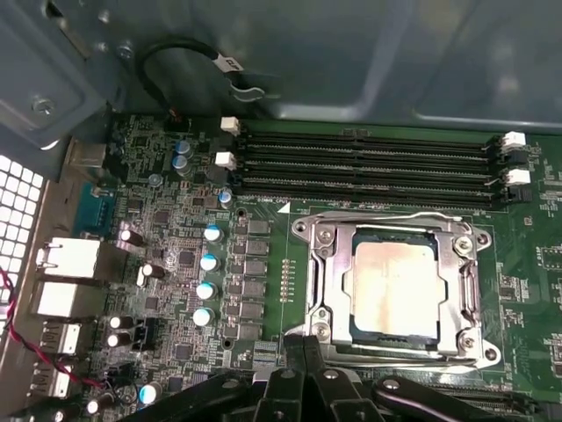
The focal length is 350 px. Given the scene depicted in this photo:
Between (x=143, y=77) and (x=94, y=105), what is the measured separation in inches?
1.02

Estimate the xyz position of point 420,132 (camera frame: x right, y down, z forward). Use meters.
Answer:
(0.079, -0.046, 0.195)

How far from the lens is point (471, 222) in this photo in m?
0.18

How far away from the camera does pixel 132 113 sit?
0.20 metres

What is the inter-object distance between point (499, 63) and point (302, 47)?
8.4 cm

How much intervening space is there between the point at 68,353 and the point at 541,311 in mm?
225

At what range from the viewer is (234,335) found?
0.556ft

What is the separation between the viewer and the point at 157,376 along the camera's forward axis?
0.17 meters

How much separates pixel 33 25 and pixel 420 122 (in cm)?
17.8

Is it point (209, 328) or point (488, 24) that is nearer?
point (488, 24)

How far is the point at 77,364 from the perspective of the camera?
159mm

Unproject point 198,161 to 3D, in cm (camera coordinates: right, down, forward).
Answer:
(-4.5, -3.0, 19.6)

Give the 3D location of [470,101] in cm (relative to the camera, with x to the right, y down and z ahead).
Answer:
(9.6, -5.7, 17.4)

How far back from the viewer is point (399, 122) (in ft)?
0.64

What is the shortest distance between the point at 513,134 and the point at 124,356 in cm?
22.2

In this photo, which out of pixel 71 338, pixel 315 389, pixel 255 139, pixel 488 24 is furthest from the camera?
pixel 255 139

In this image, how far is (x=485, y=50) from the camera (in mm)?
141

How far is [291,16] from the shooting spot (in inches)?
5.28

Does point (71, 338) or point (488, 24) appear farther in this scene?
point (71, 338)

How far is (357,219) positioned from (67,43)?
5.66 inches

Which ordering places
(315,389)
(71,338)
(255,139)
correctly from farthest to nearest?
(255,139), (71,338), (315,389)

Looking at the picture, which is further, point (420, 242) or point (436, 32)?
point (420, 242)

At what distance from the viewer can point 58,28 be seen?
0.12 meters
